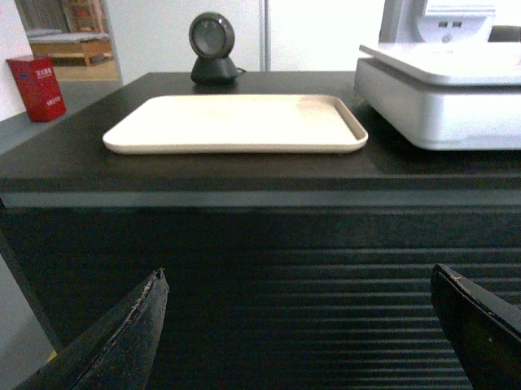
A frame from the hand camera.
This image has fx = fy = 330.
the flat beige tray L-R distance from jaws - 49 mm to the left
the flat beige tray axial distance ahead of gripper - 371 mm
